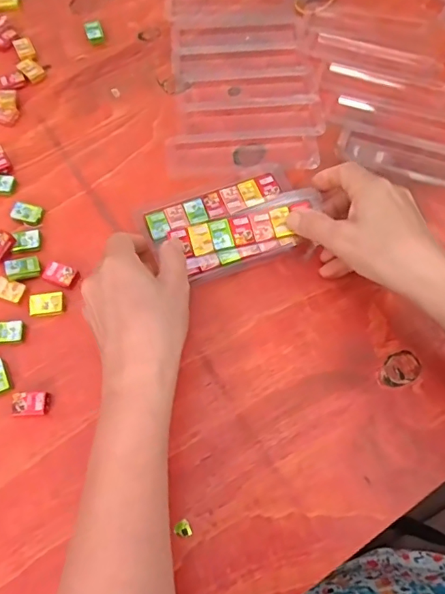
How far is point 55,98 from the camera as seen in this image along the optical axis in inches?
18.18

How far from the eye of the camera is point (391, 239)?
311 mm

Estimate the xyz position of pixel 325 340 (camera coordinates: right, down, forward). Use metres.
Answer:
(0.080, 0.034, 0.367)

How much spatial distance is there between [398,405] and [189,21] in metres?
0.43

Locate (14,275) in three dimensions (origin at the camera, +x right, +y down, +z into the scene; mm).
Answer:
(-167, -17, 375)

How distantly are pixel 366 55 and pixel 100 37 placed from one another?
0.905 ft

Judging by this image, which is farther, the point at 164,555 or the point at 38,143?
the point at 38,143

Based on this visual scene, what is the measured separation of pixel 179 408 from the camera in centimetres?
34.6

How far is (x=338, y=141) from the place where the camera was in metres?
0.43

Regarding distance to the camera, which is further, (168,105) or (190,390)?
(168,105)

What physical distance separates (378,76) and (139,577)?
47.4 cm

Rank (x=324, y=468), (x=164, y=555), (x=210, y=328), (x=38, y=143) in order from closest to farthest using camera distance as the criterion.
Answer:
(x=164, y=555)
(x=324, y=468)
(x=210, y=328)
(x=38, y=143)

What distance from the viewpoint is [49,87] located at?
46.6cm

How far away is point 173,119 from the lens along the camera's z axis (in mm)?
448

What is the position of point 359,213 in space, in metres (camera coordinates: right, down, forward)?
(0.096, -0.059, 0.331)

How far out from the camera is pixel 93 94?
1.527ft

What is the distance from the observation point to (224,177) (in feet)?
1.38

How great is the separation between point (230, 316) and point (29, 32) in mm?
376

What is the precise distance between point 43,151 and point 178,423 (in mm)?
282

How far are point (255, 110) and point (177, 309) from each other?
0.819ft

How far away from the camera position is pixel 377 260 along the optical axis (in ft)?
1.03

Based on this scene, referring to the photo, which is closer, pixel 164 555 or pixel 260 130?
pixel 164 555

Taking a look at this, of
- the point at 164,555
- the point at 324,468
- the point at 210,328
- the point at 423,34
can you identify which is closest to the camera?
the point at 164,555
